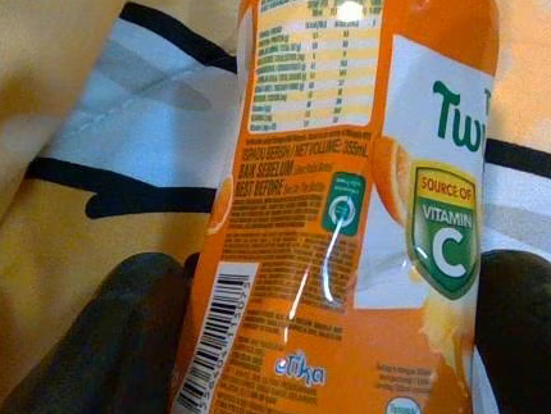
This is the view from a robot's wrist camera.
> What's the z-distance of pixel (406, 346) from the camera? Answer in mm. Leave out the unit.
74
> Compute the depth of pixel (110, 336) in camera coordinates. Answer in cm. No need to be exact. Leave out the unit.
7
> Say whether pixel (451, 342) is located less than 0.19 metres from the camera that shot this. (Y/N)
Y
